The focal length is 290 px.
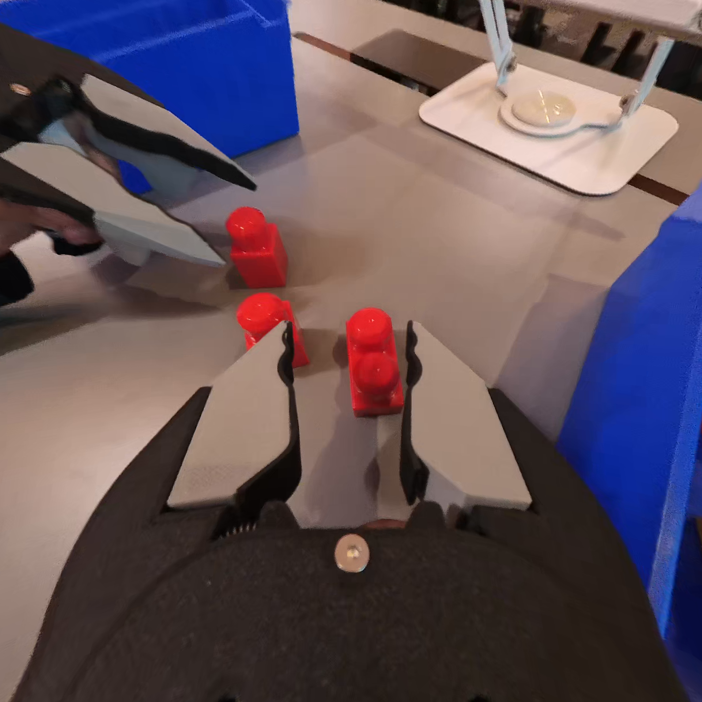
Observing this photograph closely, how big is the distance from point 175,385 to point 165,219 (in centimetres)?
11.1

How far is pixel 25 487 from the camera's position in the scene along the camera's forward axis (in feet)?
0.609

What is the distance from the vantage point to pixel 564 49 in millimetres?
1918

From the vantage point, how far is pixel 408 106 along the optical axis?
35.1 centimetres

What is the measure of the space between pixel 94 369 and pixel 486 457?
0.885 ft

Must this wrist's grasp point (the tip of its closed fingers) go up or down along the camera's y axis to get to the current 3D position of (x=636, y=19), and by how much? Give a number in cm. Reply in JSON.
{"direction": "up", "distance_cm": 17.6}

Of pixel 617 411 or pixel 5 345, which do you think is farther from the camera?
pixel 5 345

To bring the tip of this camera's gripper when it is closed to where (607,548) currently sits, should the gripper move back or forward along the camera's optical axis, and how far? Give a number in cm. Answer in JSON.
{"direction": "back", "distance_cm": 9.8}

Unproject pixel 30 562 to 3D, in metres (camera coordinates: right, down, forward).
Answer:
(-0.182, 0.120, 0.167)

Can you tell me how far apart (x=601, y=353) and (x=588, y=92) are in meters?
0.352

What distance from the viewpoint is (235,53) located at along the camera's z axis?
0.253 meters

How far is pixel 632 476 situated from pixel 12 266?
373 millimetres

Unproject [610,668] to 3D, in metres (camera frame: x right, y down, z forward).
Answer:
(0.034, 0.042, 0.039)

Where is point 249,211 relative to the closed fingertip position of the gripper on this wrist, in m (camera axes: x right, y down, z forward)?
(-0.069, -0.080, 0.049)

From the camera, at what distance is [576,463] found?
14.4 centimetres

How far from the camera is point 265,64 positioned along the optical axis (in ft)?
0.886

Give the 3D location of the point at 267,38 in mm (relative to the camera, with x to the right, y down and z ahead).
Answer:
(-73, -271, 255)

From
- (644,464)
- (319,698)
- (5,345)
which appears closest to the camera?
(319,698)

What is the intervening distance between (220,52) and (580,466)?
1.278ft

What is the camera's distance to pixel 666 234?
0.166 metres

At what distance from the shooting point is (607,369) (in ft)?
0.521

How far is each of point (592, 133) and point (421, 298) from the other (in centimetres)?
27.3

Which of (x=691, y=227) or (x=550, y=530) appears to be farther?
(x=691, y=227)

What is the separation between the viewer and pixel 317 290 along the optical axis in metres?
0.240

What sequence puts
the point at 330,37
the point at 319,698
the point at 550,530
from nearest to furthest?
the point at 319,698
the point at 550,530
the point at 330,37

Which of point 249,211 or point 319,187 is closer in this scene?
point 249,211

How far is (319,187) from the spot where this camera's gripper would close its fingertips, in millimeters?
211
